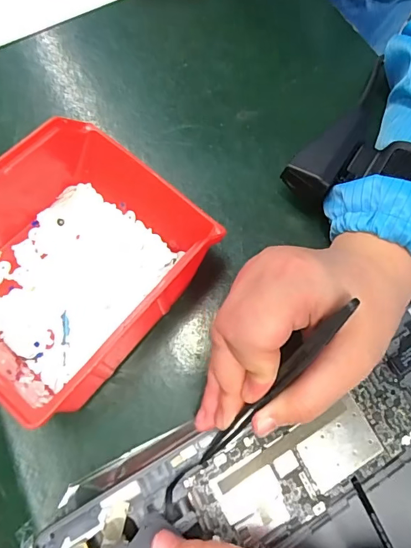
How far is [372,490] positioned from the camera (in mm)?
231

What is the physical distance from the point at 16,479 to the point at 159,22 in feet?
1.096

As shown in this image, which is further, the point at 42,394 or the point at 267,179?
the point at 267,179

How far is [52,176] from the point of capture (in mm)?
295

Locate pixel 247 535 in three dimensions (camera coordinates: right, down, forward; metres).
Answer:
(0.021, 0.119, 0.227)

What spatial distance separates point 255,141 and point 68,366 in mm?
194

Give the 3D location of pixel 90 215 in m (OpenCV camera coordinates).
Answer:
(-0.076, -0.041, 0.288)

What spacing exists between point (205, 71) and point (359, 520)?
12.03 inches

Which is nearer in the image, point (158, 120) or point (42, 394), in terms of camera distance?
point (42, 394)

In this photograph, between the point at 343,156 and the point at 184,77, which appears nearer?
the point at 343,156

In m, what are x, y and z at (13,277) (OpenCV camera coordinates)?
(-0.119, -0.001, 0.281)

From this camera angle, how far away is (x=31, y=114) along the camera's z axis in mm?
317

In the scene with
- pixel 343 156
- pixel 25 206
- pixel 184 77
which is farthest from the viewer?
pixel 184 77

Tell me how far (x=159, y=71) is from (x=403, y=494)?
12.46 inches

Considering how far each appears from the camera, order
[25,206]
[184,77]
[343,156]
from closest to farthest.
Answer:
1. [343,156]
2. [25,206]
3. [184,77]

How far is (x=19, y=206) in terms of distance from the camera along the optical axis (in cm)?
29.2

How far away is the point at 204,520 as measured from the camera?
0.230 meters

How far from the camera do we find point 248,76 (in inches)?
12.73

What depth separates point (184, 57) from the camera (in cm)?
32.8

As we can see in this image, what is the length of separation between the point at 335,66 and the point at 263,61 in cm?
5.9

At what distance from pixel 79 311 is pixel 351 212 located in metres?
0.170

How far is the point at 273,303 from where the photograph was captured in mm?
186

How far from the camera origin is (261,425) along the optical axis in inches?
8.25
